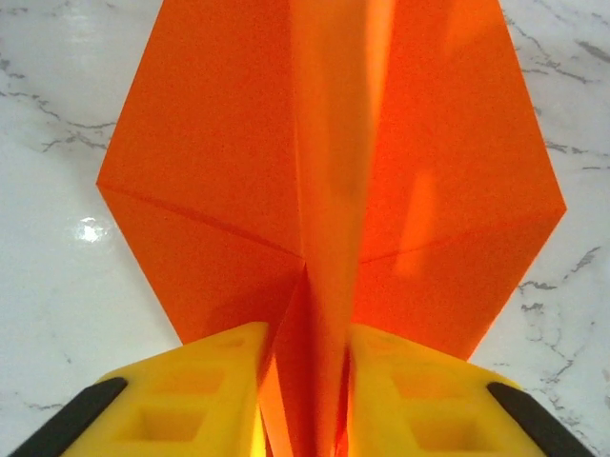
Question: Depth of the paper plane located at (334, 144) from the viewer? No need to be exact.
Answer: Depth: 0.10 m.

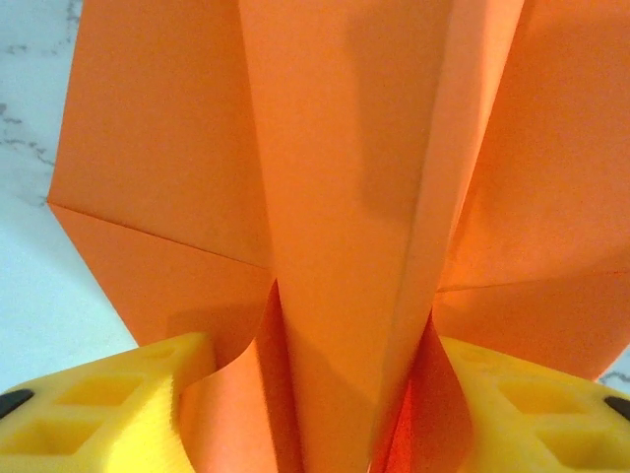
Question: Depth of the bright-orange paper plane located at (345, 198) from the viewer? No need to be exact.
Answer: Depth: 0.07 m.

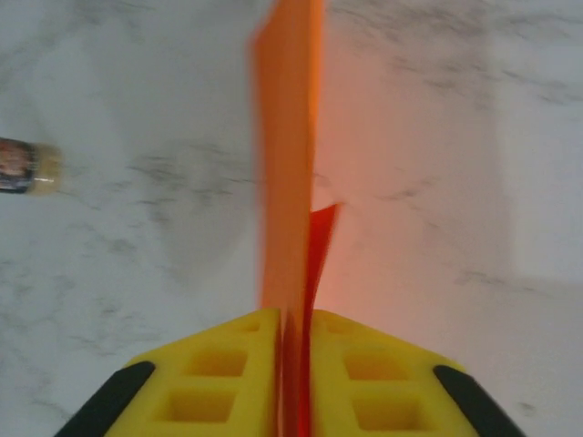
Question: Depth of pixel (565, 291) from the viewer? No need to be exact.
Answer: Depth: 0.12 m.

